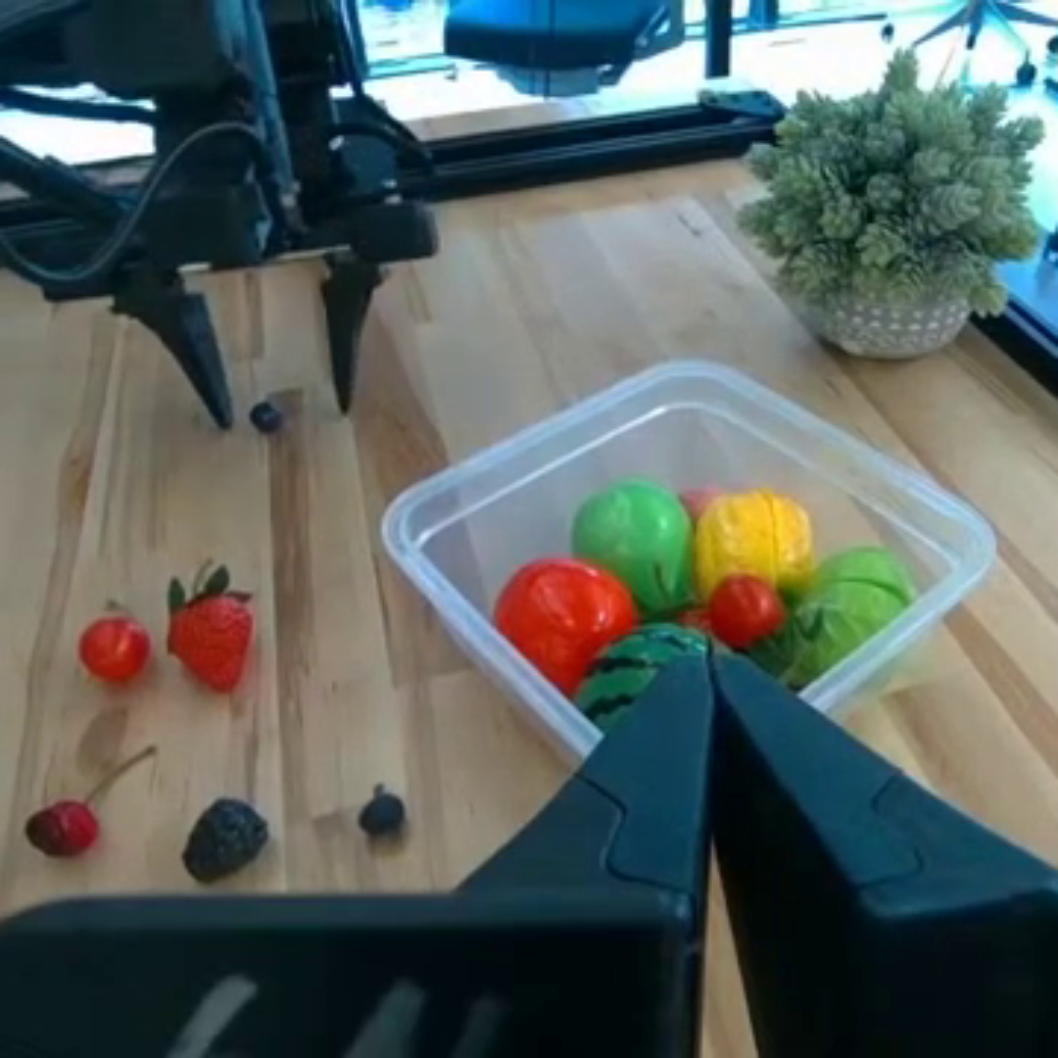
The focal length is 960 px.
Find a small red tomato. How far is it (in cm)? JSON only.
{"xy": [113, 648], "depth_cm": 37.2}
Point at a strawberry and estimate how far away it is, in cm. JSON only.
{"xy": [210, 630], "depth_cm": 37.1}
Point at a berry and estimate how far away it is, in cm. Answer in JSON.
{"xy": [268, 418], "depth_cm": 50.1}
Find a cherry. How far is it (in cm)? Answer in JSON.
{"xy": [63, 830], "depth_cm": 31.9}
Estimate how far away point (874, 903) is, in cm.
5.7
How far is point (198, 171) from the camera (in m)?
0.416
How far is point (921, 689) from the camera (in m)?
0.371
